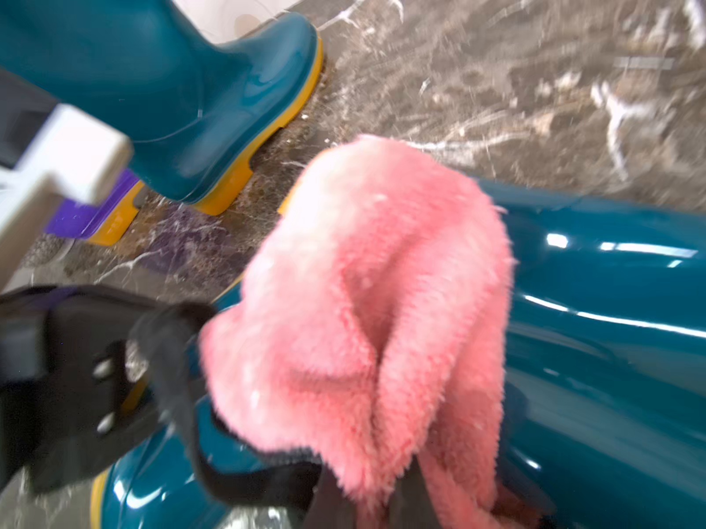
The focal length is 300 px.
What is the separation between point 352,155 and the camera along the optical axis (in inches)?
3.12

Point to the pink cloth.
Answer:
(362, 297)

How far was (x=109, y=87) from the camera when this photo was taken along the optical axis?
0.779ft

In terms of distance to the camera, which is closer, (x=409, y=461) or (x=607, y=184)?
(x=409, y=461)

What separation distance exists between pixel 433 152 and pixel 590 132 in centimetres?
10.0

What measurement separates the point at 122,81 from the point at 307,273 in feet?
0.889

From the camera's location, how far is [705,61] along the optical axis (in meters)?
0.157

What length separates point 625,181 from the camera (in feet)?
0.514

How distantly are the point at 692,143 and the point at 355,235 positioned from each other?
0.203 m

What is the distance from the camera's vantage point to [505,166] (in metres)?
0.195

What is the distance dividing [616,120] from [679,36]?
6.4 centimetres

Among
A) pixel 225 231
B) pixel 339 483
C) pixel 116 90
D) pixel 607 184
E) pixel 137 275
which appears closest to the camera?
pixel 339 483

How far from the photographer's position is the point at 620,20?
7.53 inches

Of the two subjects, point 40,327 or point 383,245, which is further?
point 40,327

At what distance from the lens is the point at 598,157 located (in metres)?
0.168

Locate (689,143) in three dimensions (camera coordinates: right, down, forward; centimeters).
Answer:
(18.3, -6.1, 14.7)

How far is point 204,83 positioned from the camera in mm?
283

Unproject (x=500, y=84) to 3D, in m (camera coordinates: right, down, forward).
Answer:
(0.114, -0.130, 0.221)
